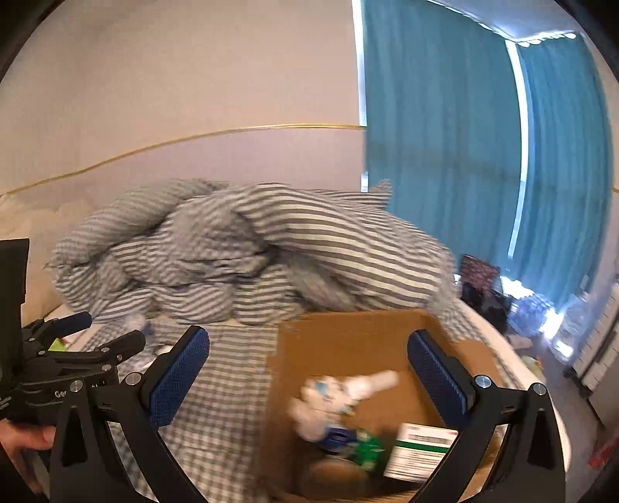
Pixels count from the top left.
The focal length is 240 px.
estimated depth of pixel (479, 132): 126.4 centimeters
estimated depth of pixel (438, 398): 7.6 centimeters
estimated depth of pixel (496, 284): 155.3 centimeters
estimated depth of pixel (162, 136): 113.8 centimeters
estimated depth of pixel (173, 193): 59.0 centimeters
